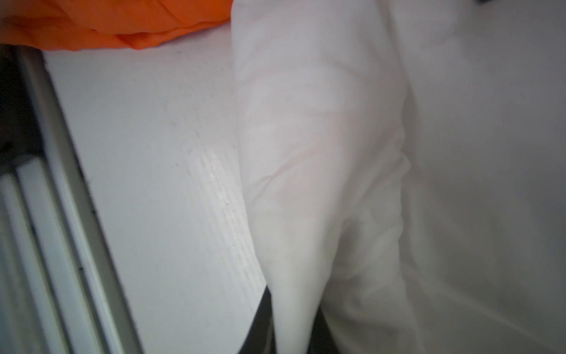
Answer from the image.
1. Need the farther of point x=119, y=115 and point x=452, y=214 from the camera.
A. point x=119, y=115
B. point x=452, y=214
A. point x=119, y=115
2. How far would I have to move to get from point x=211, y=206 to point x=205, y=173 in a straight line?
A. 5 centimeters
B. 2 centimeters
B. 2 centimeters
3. What's the distance to point x=455, y=100 from the camera position?
A. 27 centimeters
B. 18 centimeters
C. 39 centimeters
D. 13 centimeters
D. 13 centimeters
4. Is point x=205, y=173 out past 10 centimeters from the camera?
A. Yes
B. No
A. Yes
5. Point x=205, y=82 — depth?
A. 28 centimeters
B. 14 centimeters
C. 20 centimeters
D. 10 centimeters
B. 14 centimeters
